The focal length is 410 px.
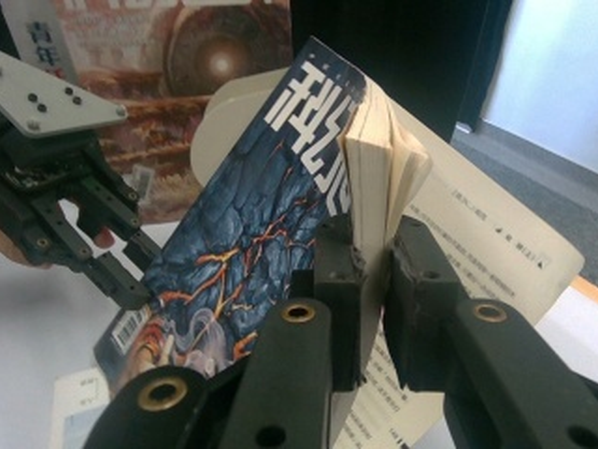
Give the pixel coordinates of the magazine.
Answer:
(243, 216)

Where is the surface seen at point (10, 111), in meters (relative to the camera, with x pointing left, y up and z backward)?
(0.146, 0.058, -0.218)

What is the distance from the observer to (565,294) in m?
0.357

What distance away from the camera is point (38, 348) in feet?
1.107

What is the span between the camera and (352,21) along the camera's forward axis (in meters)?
1.279

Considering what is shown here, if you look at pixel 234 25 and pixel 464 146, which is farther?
pixel 464 146

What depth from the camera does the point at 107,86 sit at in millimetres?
371

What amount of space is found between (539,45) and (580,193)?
60.5 cm

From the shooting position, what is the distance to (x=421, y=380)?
76 millimetres

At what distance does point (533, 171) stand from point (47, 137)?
6.016 feet

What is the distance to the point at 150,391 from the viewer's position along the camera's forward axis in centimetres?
5.7

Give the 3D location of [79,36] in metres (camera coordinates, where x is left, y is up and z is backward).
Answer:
(0.179, 0.154, -0.347)

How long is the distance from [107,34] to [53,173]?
0.147 metres

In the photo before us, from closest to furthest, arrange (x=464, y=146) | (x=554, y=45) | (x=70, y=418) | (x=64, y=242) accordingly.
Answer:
(x=64, y=242) < (x=70, y=418) < (x=554, y=45) < (x=464, y=146)

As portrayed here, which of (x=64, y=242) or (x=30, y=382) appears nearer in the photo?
(x=64, y=242)

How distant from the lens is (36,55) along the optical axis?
0.396 metres

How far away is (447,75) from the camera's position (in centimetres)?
135.2
